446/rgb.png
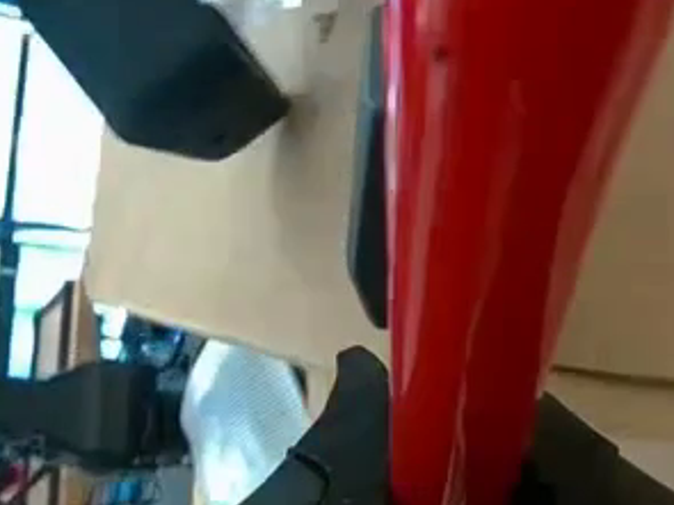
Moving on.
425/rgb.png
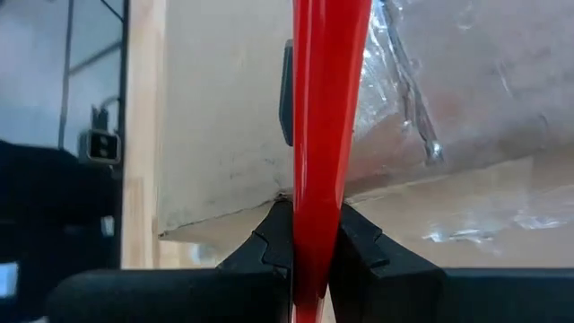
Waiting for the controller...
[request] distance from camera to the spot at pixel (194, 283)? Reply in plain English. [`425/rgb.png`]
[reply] About 0.035 meters.
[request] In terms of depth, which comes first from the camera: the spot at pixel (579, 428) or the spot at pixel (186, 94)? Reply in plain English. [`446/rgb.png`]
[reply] Closer: the spot at pixel (579, 428)
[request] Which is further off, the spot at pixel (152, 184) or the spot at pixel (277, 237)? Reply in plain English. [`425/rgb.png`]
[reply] The farther one is the spot at pixel (152, 184).
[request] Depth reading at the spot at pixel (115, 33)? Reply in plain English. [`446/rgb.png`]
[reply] About 0.138 meters from the camera.
